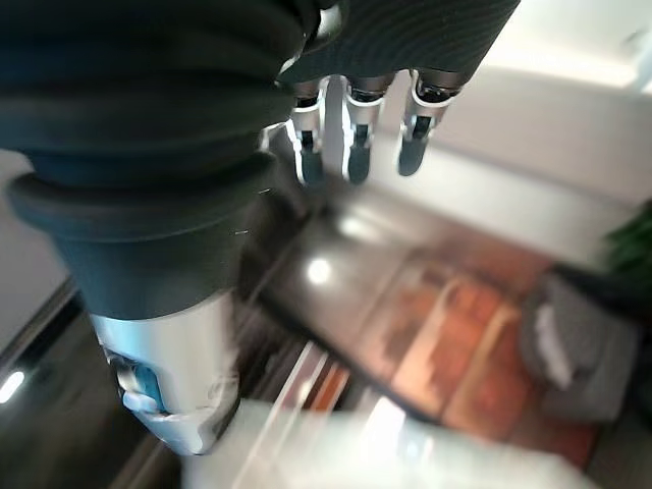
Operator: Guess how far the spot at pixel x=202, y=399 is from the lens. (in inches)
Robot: roughly 7.1 inches
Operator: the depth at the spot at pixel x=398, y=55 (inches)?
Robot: roughly 3.0 inches
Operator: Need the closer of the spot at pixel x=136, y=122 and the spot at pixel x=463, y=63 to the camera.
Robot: the spot at pixel x=136, y=122
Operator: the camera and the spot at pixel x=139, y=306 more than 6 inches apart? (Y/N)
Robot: N
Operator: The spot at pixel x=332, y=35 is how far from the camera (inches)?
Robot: roughly 2.4 inches
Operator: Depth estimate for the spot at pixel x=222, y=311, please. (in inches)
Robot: roughly 5.4 inches
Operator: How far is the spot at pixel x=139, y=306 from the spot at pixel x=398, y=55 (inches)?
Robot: roughly 3.5 inches
